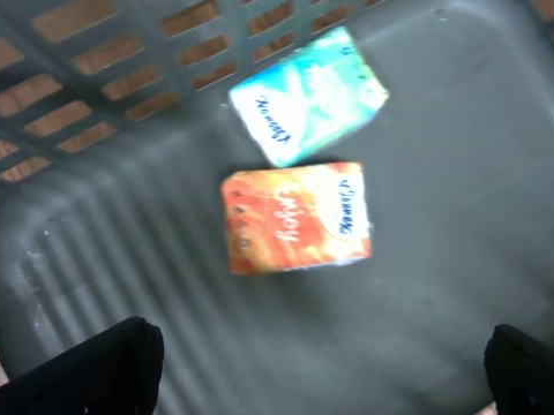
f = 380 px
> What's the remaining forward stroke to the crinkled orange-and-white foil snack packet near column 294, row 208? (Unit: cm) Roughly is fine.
11
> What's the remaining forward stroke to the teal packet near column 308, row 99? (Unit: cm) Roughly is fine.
13
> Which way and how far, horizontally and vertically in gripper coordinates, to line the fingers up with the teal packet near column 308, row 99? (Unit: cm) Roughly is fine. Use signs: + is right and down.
[-1, -4]
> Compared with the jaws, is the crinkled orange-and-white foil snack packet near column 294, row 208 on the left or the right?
left
